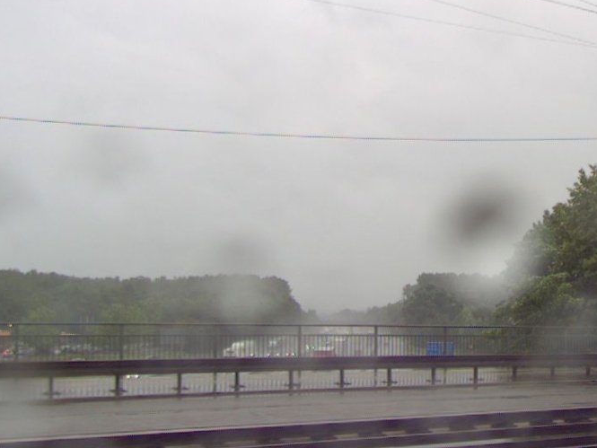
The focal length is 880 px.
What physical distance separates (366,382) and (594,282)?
18343mm

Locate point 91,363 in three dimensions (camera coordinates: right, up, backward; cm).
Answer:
(-417, -273, -1822)

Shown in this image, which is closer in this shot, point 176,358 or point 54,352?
point 176,358

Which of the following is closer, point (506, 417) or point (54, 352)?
point (506, 417)

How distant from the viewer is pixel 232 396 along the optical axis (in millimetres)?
15936

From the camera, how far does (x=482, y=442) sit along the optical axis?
8.86 m

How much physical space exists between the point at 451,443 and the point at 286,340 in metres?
15.6

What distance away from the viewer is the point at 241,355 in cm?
1963

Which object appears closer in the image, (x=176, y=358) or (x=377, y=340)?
(x=176, y=358)

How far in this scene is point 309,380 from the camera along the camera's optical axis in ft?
64.5

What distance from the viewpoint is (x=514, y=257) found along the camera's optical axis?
38004 millimetres

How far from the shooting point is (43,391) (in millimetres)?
17159

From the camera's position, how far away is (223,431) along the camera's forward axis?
10212 mm

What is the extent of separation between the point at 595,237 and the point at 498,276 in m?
4.51

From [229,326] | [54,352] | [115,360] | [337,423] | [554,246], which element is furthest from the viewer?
[554,246]

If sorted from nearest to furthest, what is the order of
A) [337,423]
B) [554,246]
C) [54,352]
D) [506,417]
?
[337,423]
[506,417]
[54,352]
[554,246]

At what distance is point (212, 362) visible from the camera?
19365 millimetres

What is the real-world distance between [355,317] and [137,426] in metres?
15.7

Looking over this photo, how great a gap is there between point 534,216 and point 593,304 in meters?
6.26

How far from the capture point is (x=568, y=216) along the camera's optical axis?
36739 millimetres

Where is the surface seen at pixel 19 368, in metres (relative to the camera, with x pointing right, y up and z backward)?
(-5.40, -2.73, -17.64)

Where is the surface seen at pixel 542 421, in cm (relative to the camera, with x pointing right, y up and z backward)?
(296, -229, -1034)

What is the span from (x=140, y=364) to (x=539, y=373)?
10483 mm
